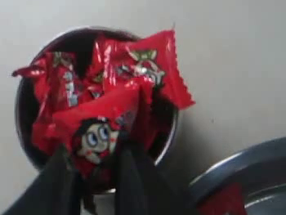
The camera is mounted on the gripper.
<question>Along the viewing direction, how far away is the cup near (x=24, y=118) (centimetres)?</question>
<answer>roughly 16 centimetres</answer>
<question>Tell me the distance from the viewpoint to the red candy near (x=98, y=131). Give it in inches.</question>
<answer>roughly 4 inches</answer>
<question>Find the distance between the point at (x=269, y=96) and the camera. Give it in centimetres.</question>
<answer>roughly 24 centimetres</answer>
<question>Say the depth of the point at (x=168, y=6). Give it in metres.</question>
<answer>roughly 0.24 metres</answer>
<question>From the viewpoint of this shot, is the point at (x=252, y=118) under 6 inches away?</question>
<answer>no</answer>
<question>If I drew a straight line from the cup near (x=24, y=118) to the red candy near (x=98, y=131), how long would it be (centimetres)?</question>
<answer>roughly 6 centimetres</answer>
